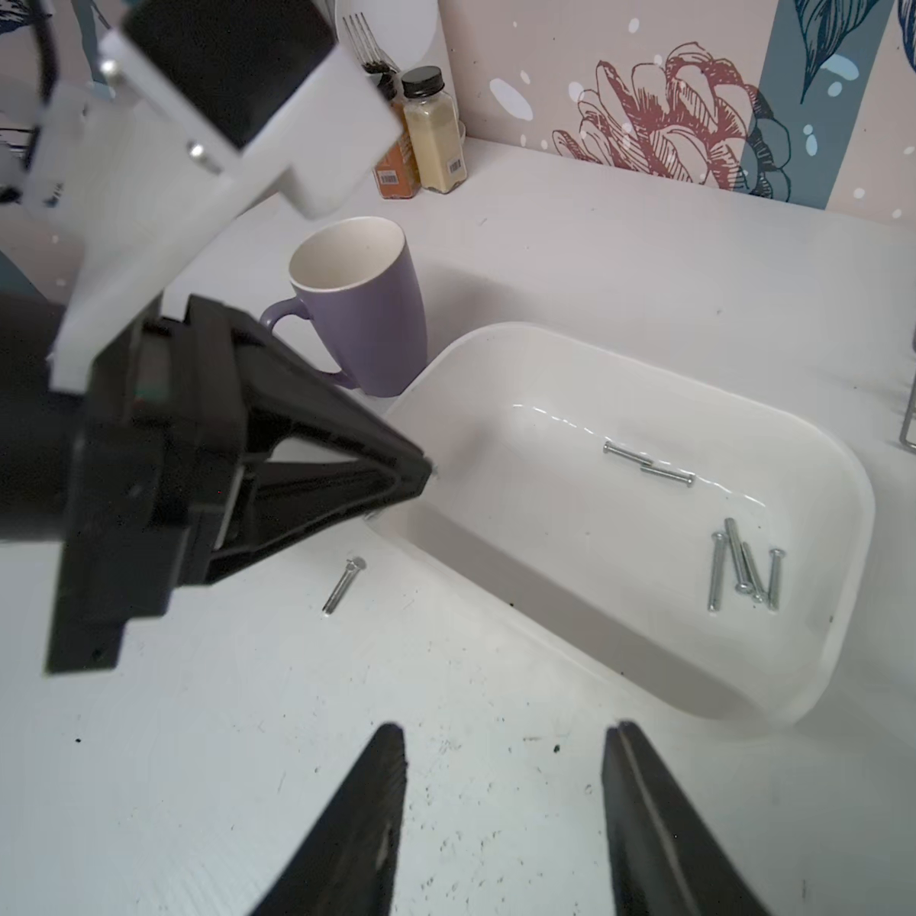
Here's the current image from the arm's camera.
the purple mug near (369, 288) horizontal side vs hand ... left
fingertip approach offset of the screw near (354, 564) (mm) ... 196
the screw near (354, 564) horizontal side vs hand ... left
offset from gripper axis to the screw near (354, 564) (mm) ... left: 93 / down: 113
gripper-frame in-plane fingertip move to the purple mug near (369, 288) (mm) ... left: 83 / up: 31
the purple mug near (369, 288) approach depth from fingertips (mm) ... 265
